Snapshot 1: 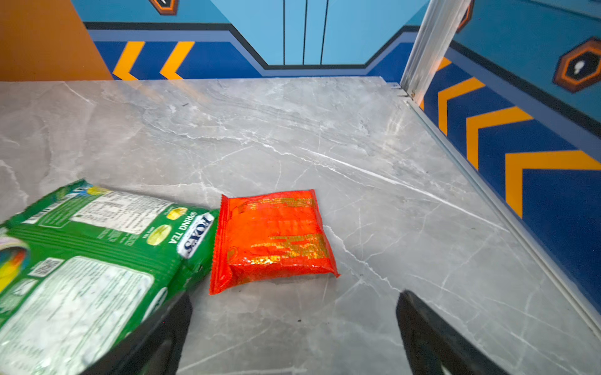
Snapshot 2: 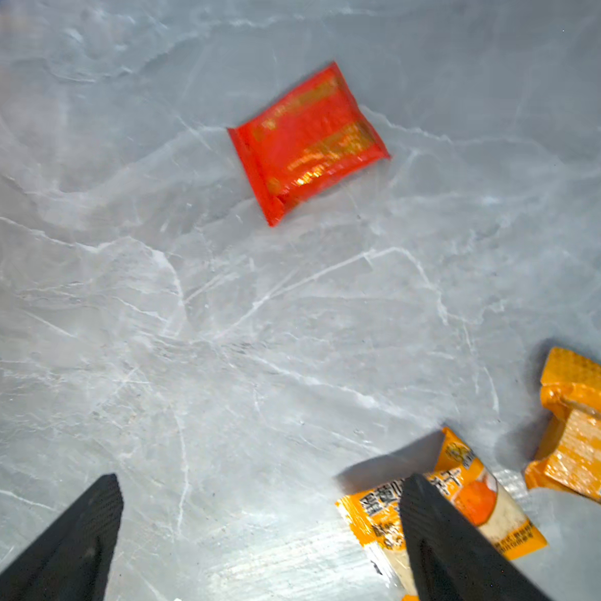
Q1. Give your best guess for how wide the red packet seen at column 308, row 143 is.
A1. 9.1 centimetres

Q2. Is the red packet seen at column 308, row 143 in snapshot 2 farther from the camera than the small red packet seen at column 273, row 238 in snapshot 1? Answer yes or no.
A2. yes

